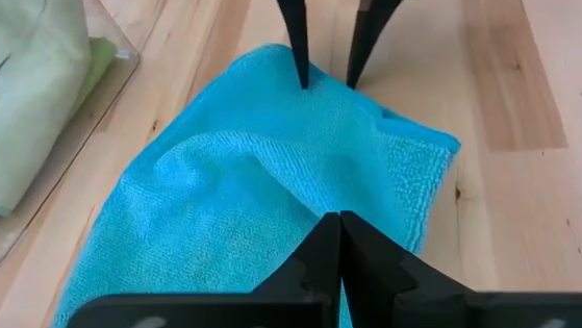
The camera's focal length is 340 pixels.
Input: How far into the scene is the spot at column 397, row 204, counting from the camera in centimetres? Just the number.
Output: 16.1
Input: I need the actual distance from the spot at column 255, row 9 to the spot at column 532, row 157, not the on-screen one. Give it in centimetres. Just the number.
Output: 26.6
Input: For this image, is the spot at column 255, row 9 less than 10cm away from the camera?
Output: Nope
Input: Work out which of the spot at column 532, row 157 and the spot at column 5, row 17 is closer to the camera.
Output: spot at column 532, row 157
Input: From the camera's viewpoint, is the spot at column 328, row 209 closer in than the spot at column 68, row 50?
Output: Yep
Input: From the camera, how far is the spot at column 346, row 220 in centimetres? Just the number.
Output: 9.6
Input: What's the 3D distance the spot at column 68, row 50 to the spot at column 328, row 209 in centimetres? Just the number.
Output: 27.5
